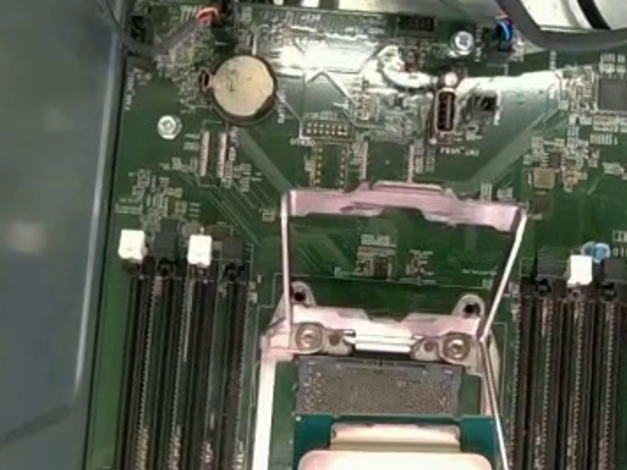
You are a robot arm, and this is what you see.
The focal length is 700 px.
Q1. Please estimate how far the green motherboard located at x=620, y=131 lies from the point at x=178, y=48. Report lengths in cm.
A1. Somewhere around 14.9 cm.

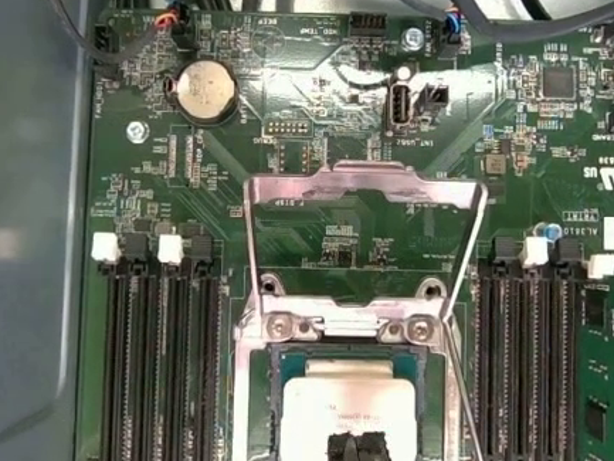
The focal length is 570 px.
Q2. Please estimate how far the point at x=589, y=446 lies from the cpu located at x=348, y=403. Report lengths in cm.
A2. Somewhere around 7.8 cm.

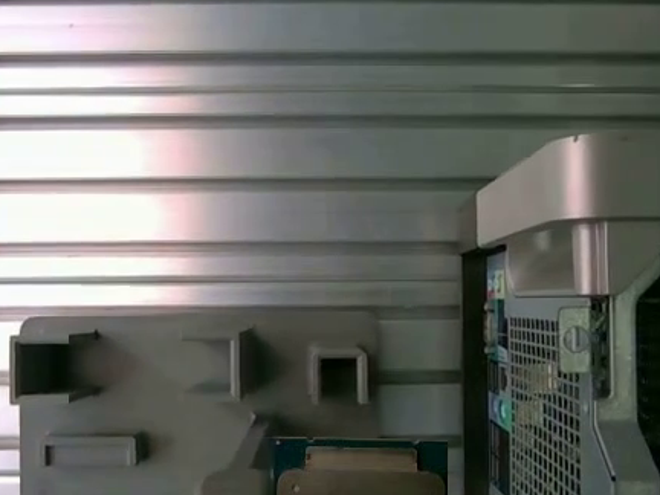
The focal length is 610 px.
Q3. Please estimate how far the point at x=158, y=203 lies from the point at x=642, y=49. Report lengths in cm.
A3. Somewhere around 31.9 cm.

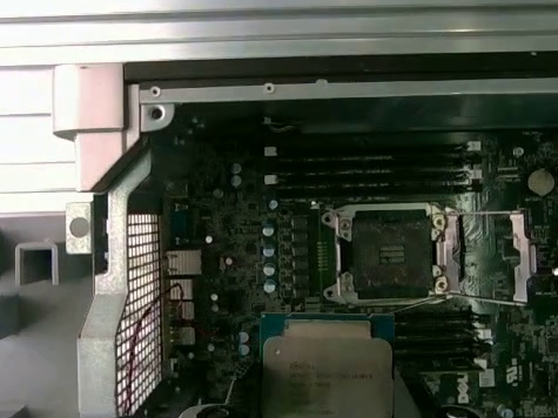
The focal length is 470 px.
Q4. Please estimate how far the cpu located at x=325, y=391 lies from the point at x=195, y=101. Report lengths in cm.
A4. Somewhere around 12.8 cm.

